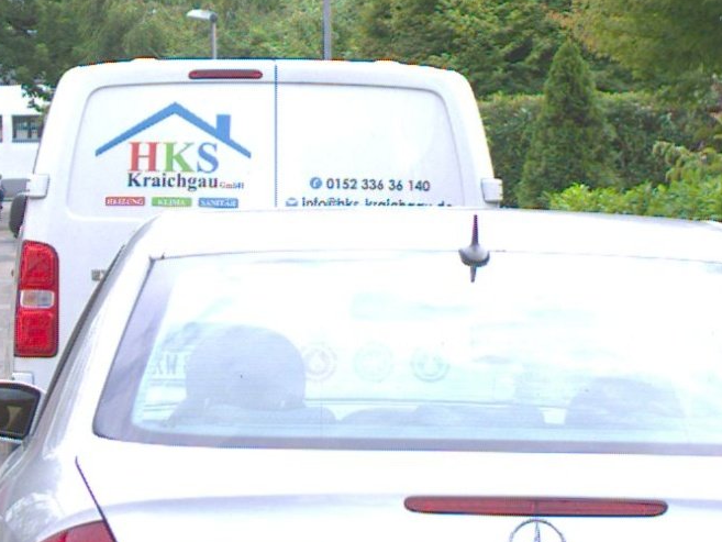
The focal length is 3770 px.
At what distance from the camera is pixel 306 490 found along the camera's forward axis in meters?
5.51

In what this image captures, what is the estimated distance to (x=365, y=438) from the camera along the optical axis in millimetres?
5592

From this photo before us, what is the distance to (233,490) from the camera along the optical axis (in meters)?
5.69

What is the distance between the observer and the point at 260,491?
18.7 feet
